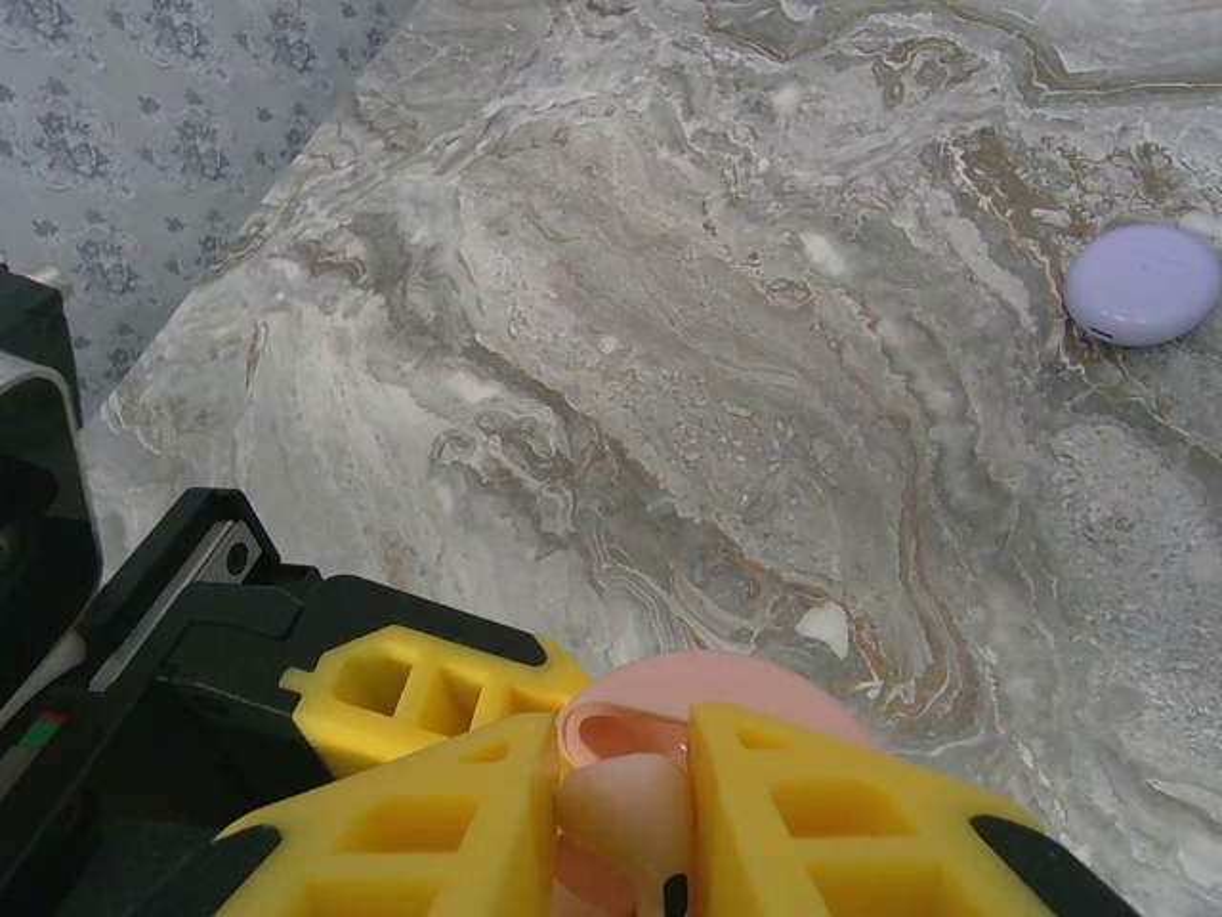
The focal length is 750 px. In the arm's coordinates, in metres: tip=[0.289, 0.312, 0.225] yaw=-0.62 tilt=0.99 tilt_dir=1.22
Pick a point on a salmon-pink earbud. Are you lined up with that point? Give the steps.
Salmon-pink earbud: pixel (640, 793)
Spot straight below the gripper: (622, 741)
Error right in the image ≈ 0.003 m
Error up in the image ≈ -0.006 m
Image right, in the arm's axes = (cos(yaw), sin(yaw)) = (cos(-0.62), sin(-0.62)) = (0.814, -0.581)
Image up, in the arm's axes = (-sin(yaw), cos(yaw)) = (0.581, 0.814)
Move = error right · image right + error up · image up = 0.003 · (0.814, -0.581) + (-0.006) · (0.581, 0.814) = (-0.001, -0.007) m
Goal = tip + move = (0.289, 0.312) + (-0.001, -0.007) = (0.288, 0.305) m
Length of the move = √((-0.001)² + (-0.007)²) = 0.007 m
Lined up (within 0.02 m)? 0.007 < 0.02, so yes
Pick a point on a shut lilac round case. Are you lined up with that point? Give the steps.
Shut lilac round case: pixel (1142, 283)
Spot straight below the gripper: (622, 741)
Error right in the image ≈ 0.140 m
Error up in the image ≈ 0.174 m
Image right, in the arm's axes = (cos(yaw), sin(yaw)) = (cos(-0.62), sin(-0.62)) = (0.814, -0.581)
Image up, in the arm's axes = (-sin(yaw), cos(yaw)) = (0.581, 0.814)
Move = error right · image right + error up · image up = 0.140 · (0.814, -0.581) + 0.174 · (0.581, 0.814) = (0.215, 0.060) m
Goal = tip + move = (0.289, 0.312) + (0.215, 0.060) = (0.504, 0.372) m
Length of the move = √(0.215² + 0.060²) = 0.223 m
Lined up (within 0.02 m)? 0.223 ≥ 0.02, so no
